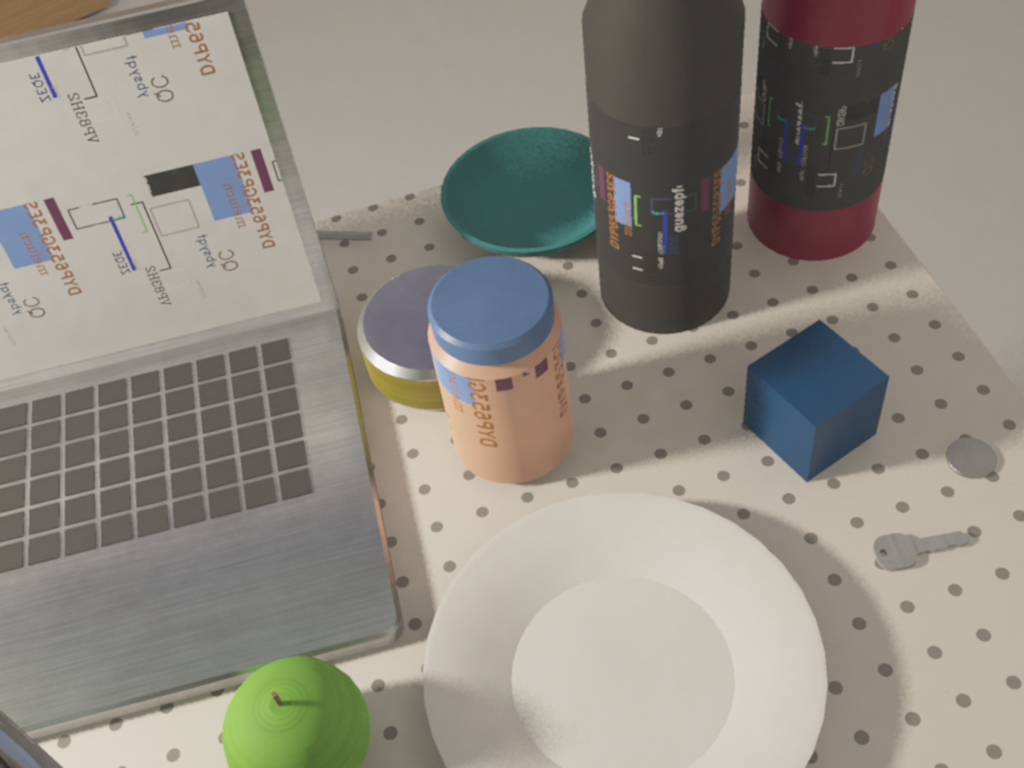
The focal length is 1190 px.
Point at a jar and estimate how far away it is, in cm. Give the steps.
Location: (501, 368)
Opposite edges: (440, 385), (564, 354)
Size in pixels = sqrt((564 - 440)^2 + (385 - 354)^2) = 128 px
Physical size ≈ 6.1 cm
Distance from the camera = focal length * physical size / size in pixels = 1190 * 6.1 / 128 = 56.7 cm
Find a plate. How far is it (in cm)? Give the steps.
Location: (624, 645)
Opposite edges: (430, 630), (818, 630)
Size in pixels = 818 - 430 = 388 px
Physical size ≈ 17.8 cm
Distance from the camera = focal length * physical size / size in pixels = 1190 * 17.8 / 388 = 54.6 cm
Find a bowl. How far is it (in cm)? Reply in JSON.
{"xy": [523, 192], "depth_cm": 75.7}
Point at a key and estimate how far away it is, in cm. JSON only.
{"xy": [909, 549], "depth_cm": 57.5}
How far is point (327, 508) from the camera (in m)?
0.614
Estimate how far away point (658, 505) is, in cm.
58.8
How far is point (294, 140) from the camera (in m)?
1.999
